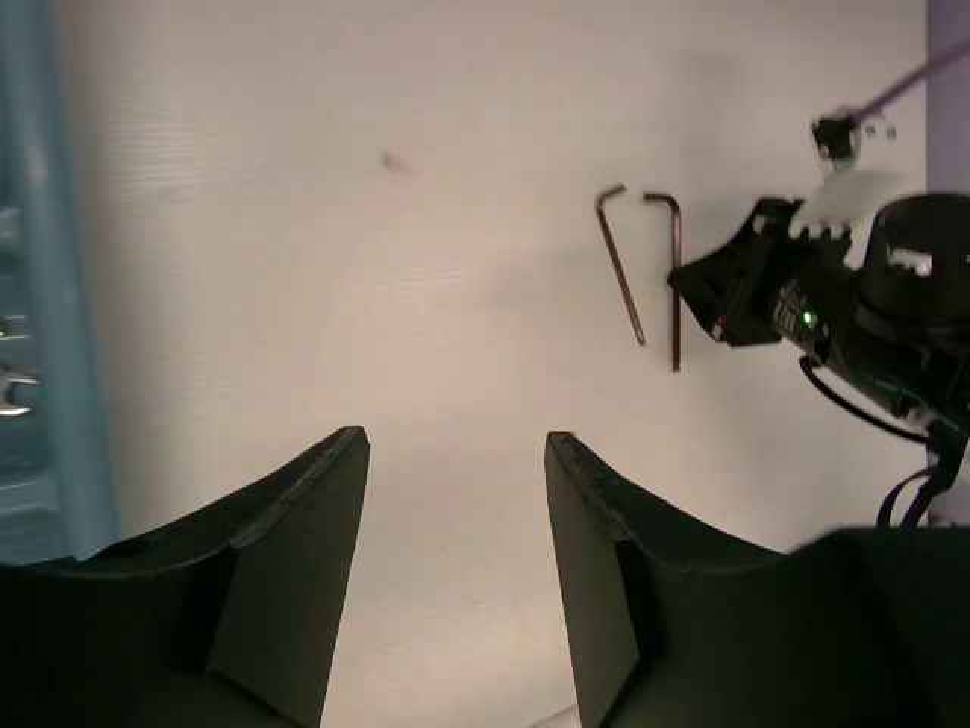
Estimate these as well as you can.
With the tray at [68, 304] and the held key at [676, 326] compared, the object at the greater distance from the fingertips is the held key.
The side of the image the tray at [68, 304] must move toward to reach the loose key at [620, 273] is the right.
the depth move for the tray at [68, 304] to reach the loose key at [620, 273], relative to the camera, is farther
